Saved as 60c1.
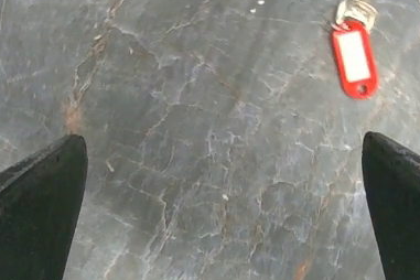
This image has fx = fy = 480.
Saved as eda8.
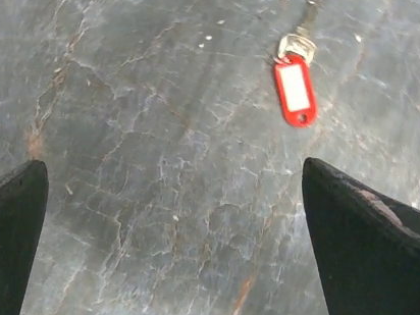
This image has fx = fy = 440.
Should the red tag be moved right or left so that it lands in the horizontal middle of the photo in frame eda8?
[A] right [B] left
B
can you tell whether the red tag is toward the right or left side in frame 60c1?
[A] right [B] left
A
